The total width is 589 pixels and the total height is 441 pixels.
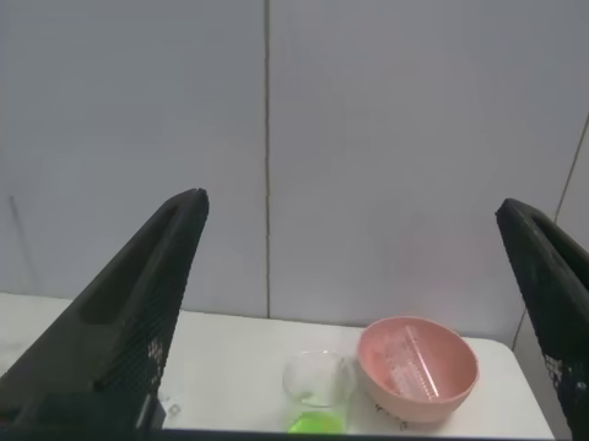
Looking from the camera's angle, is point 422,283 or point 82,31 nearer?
point 82,31

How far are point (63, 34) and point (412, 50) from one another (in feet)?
1.441

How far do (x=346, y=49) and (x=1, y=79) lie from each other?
0.465 metres

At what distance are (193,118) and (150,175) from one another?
111 mm

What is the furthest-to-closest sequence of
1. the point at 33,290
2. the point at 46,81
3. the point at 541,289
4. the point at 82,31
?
1. the point at 33,290
2. the point at 46,81
3. the point at 82,31
4. the point at 541,289

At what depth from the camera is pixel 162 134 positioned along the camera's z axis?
1.828 feet

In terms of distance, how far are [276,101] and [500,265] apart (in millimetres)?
394

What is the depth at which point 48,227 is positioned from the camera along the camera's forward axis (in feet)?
2.129

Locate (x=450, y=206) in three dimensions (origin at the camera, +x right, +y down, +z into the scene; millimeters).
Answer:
(217, -20, 539)

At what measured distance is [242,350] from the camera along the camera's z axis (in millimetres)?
594

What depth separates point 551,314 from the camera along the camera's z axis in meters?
0.087

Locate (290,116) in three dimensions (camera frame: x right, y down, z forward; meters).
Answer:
(-0.004, -0.135, 0.521)

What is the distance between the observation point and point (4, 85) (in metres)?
0.563

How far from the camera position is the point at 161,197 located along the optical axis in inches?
23.48

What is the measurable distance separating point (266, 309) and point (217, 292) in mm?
84

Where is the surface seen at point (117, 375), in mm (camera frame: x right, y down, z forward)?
(-30, 27, 70)

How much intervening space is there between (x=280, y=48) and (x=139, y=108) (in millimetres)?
208

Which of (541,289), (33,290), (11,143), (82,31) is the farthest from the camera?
(33,290)

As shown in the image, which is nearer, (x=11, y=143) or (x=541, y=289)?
(x=541, y=289)

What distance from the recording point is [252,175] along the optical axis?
561mm

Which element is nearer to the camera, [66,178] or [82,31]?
[82,31]

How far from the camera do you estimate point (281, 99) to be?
0.514 meters

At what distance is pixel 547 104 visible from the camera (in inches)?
18.54
